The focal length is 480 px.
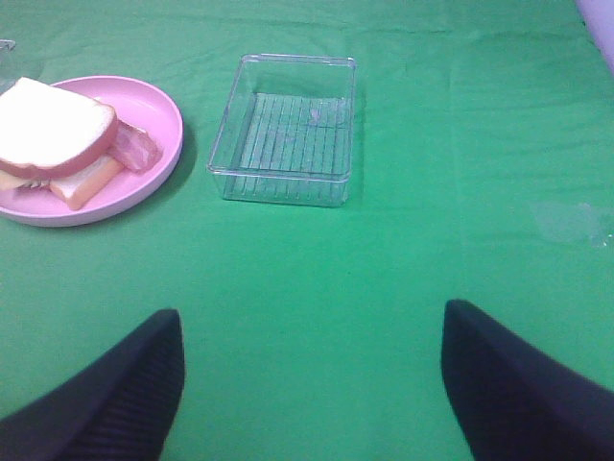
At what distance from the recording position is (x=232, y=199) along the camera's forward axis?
46.4 cm

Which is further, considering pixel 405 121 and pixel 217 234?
pixel 405 121

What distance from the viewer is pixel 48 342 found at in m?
0.370

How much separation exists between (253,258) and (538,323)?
0.780 feet

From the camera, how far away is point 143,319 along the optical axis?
38.3 cm

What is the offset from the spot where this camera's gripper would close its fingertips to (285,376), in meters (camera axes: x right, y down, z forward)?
(-0.016, 0.088, 0.234)

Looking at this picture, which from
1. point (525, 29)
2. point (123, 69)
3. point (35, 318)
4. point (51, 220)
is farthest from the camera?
point (525, 29)

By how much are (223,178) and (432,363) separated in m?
0.239

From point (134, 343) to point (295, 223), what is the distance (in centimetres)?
35.2

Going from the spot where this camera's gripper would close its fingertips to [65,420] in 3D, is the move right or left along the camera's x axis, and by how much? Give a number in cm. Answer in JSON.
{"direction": "left", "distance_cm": 3.6}

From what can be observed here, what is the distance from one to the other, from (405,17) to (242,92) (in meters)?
0.294

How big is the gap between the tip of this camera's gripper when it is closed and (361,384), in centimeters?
25.1

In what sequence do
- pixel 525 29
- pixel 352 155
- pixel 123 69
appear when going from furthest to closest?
pixel 525 29
pixel 123 69
pixel 352 155

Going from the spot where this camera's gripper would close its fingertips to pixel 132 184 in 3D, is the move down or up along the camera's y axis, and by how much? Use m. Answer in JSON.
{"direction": "up", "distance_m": 0.059}

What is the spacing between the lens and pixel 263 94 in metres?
0.578

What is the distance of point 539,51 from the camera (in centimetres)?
63.8

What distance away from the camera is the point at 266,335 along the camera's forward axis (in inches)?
14.74

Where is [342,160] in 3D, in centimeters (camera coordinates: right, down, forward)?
(3.8, -5.5, 50.1)

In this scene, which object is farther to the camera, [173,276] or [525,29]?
[525,29]

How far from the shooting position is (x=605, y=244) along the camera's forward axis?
1.424 ft

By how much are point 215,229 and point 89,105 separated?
0.177m

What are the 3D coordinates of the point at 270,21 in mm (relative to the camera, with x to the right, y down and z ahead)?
(-52, -271, 683)

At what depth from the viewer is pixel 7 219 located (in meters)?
0.447

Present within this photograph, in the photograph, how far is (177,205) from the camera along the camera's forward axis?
0.461 m

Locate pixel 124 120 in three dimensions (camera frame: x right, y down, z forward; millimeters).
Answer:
(-201, -102, 530)

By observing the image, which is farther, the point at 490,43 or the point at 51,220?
the point at 490,43

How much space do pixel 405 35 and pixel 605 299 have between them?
1.400 ft
